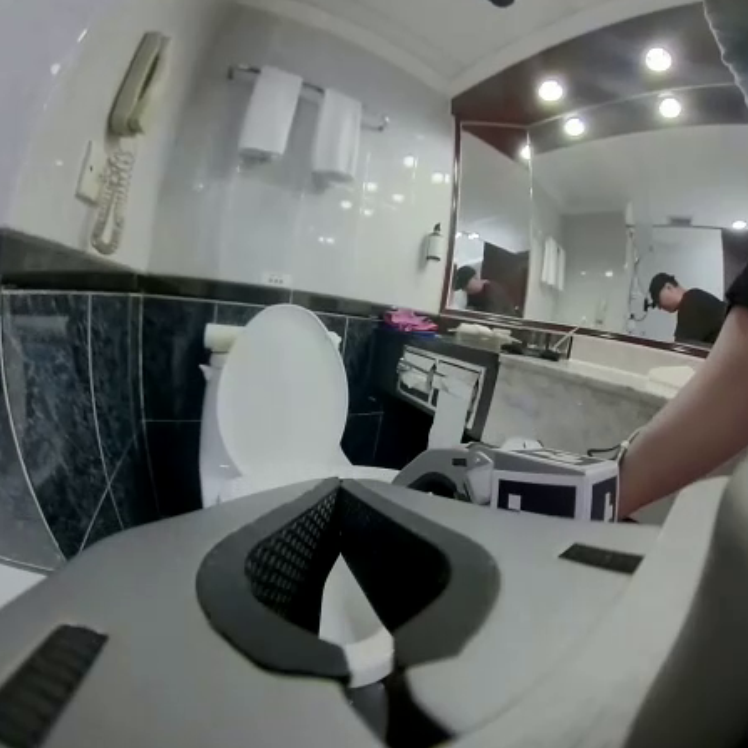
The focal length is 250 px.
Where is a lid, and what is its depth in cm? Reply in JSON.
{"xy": [283, 385], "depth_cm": 65.3}
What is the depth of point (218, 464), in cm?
59.6
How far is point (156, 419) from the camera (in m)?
0.71
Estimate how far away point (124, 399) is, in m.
0.53
